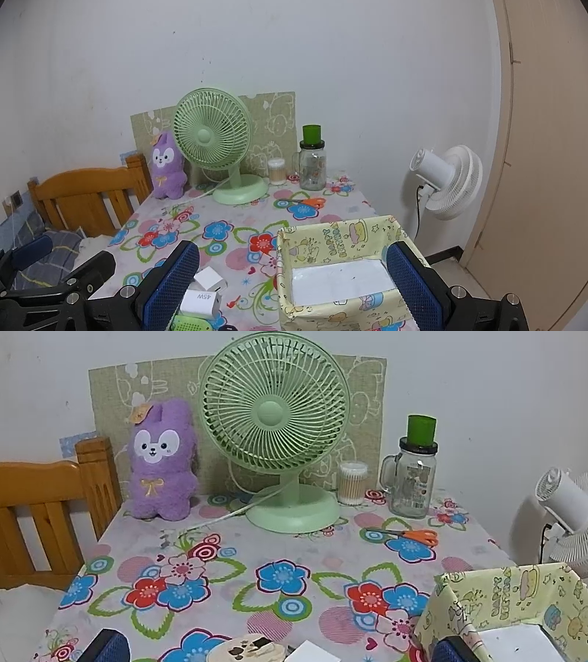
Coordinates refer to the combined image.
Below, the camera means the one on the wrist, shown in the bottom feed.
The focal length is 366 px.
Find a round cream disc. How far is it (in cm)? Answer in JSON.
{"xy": [245, 655], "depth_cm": 35.1}
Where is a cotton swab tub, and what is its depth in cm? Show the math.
Position in the image: (353, 482)
Endpoints: (350, 505), (354, 461)
Size in pixels = √((354 - 350)² + (505 - 461)²) = 44 px
Actual size ≈ 8.6 cm
Distance from the camera = focal length · actual size / size in pixels = 366 · 8.6 / 44 = 71.5 cm
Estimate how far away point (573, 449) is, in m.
0.76
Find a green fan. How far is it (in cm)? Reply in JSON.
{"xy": [275, 422], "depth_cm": 47.8}
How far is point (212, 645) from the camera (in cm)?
39.1
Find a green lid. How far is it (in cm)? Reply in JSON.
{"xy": [421, 431], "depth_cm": 58.0}
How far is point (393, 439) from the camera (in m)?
0.73
